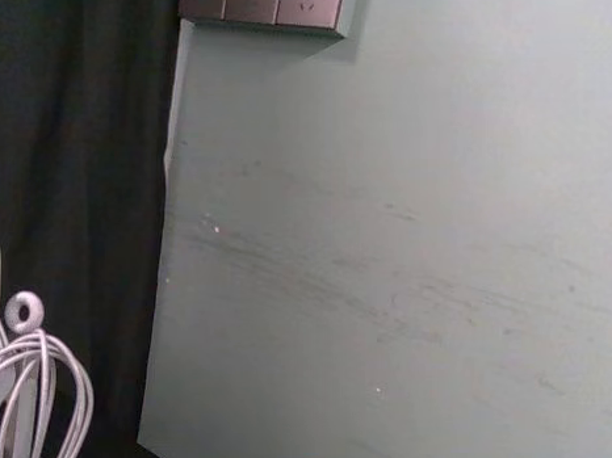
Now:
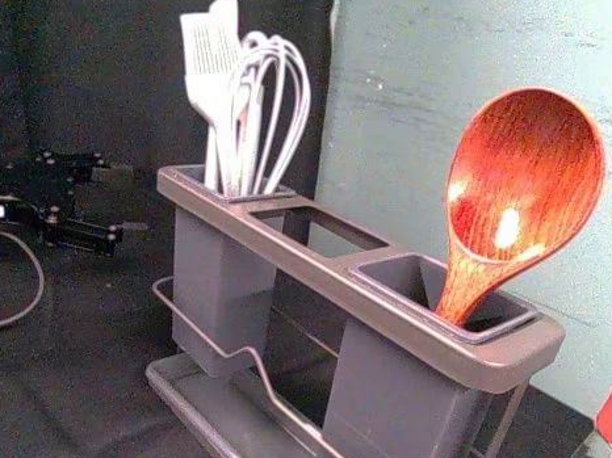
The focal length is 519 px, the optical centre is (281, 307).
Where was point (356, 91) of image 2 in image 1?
[192, 231]
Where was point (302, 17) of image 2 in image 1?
[133, 157]
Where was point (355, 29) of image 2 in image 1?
[189, 171]
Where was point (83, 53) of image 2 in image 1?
out of view
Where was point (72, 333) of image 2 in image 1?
out of view
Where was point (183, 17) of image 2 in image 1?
out of view
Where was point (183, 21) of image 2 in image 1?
out of view
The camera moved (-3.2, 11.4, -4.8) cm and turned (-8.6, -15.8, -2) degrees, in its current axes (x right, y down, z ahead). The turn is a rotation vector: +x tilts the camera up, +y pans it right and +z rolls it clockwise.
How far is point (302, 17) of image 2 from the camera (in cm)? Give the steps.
Match in image 1: (133, 157)
Lens distortion: small
With the camera's turn undone = (133, 157) rotated by (8.6, 15.8, 2) degrees = (283, 73)
Shift in y = 73 − 17 = 56 px
Pixels from centre = 73 − 307 = -234 px
Depth = (focal length × move down − pixels from centre × move ahead) ÷ shift = (519 × 11.4 − (-234) × (-4.8)) ÷ 56 = (5916.6 − 1123.2) ÷ 56 = 4793.4 ÷ 56 = 85.6 cm
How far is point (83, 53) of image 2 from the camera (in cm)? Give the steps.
Match in image 1: out of view, so can't triangulate
Depth by eye ≈ 75.7 cm
